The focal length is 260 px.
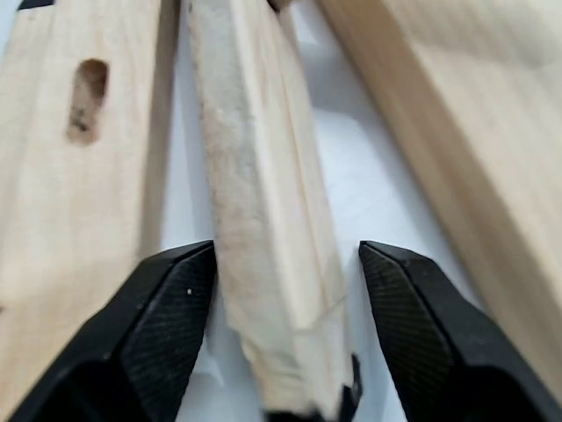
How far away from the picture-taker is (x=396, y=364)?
0.241ft

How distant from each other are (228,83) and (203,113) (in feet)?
0.035

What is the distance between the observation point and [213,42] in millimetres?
75

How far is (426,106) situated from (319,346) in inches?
3.74

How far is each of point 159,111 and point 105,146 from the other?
0.076 feet

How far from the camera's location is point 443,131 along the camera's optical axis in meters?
0.098

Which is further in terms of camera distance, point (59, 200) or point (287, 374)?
point (59, 200)

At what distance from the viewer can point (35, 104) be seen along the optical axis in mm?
89

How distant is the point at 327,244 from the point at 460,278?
0.063m

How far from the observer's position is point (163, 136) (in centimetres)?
10.1

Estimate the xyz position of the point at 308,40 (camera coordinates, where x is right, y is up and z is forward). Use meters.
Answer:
(0.011, 0.092, 0.129)

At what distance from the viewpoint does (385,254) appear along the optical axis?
8.0 cm

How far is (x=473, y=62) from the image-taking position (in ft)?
0.336

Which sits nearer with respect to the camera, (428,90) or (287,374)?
(287,374)

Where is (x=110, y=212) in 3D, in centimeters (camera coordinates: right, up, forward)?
(-5.3, 0.6, 8.0)

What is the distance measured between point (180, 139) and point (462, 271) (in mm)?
124

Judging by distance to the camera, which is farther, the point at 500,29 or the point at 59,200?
the point at 500,29

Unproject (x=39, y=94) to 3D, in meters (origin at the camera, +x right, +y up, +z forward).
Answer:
(-0.085, 0.047, 0.090)

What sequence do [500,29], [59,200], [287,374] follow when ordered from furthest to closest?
[500,29], [59,200], [287,374]

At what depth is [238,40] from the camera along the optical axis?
0.242 feet

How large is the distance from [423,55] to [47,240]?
0.466ft

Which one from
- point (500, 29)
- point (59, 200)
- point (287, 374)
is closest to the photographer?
point (287, 374)

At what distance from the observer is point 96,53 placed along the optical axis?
94 mm
